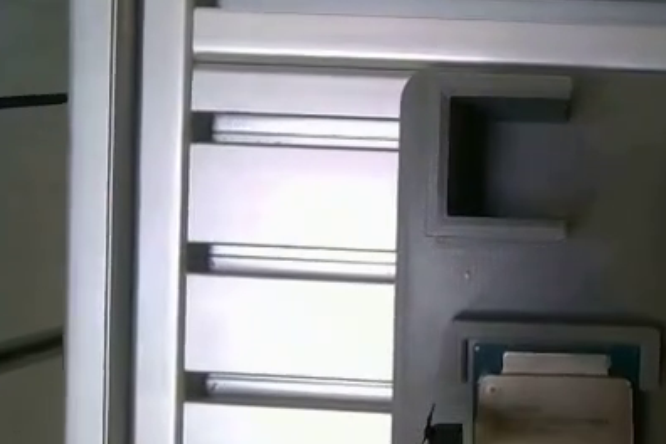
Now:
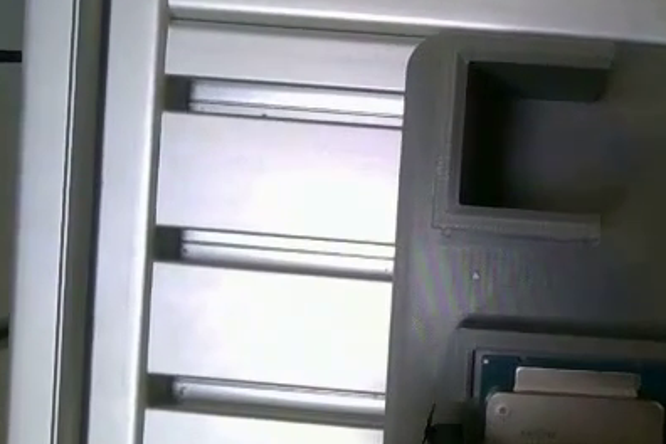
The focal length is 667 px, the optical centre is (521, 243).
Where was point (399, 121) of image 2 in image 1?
[396, 144]
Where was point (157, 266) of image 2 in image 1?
[189, 278]
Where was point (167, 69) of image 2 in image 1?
[193, 106]
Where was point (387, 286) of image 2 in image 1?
[390, 288]
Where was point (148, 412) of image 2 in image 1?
[186, 406]
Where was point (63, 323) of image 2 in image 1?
[109, 330]
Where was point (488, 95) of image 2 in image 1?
[471, 119]
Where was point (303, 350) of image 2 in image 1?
[319, 346]
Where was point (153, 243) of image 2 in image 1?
[186, 257]
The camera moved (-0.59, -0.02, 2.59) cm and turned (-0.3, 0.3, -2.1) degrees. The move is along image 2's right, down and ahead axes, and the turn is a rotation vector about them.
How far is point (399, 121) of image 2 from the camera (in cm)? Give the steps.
In image 1: (396, 144)
Lens distortion: small
Corrected for the turn = (396, 144) rotated by (0.3, -0.3, 2.1) degrees = (396, 136)
Shift in y = 136 - 121 = 15 px
Pixels from centre = 136 - 243 = -107 px
Depth = (focal length * move down - pixels from centre * move ahead) / shift = (667 * (-0.02) - (-107) * 2.59) / 15 = (-13.34 - (-277.13)) / 15 = 263.79 / 15 = 17.6 cm
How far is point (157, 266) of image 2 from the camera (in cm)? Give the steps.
In image 1: (189, 278)
Lens distortion: small
Corrected for the turn = (189, 278) rotated by (0.3, -0.3, 2.1) degrees = (184, 262)
Shift in x = 184 - 157 = 27 px
Pixels from centre = 184 - 521 = -337 px
Depth = (focal length * move right - pixels from centre * move ahead) / shift = (667 * (-0.59) - (-337) * 2.59) / 27 = (-393.53 - (-872.83)) / 27 = 479.3 / 27 = 17.8 cm
